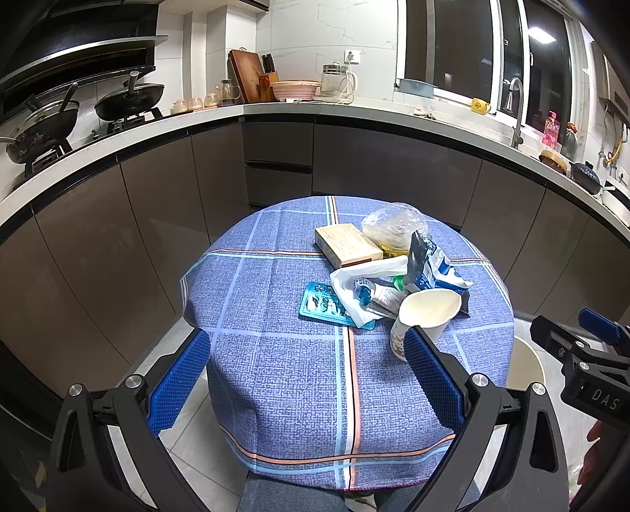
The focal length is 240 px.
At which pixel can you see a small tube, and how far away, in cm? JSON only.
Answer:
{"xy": [373, 295], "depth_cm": 30.0}

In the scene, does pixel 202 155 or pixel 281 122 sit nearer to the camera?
pixel 202 155

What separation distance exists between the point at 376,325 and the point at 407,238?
0.477 ft

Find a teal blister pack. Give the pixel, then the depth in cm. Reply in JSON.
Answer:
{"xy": [320, 303], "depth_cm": 31.2}

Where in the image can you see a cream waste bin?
(526, 366)

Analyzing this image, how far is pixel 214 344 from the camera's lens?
10.45 inches

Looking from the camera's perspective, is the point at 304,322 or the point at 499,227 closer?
the point at 304,322

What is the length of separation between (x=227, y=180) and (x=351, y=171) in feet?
1.806

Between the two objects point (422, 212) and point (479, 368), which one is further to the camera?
point (422, 212)

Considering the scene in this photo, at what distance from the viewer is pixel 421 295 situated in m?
0.234

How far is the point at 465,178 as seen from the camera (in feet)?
2.441

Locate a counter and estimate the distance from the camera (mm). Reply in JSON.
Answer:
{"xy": [354, 111], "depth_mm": 767}

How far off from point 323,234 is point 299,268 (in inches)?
2.82

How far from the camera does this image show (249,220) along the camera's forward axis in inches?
19.83

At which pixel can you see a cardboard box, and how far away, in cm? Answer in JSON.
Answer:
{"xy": [346, 244], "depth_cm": 38.1}

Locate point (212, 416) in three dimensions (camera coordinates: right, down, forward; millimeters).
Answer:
(-344, 538, 682)

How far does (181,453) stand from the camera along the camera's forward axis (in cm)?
54.6

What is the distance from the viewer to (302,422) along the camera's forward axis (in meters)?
0.200

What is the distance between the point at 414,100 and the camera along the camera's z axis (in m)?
1.061

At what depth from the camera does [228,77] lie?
1056mm

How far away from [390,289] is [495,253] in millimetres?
913

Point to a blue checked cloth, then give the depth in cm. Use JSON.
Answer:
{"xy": [283, 374], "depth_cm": 24.0}

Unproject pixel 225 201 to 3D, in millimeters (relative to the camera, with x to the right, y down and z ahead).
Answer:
(-387, -290, 1039)
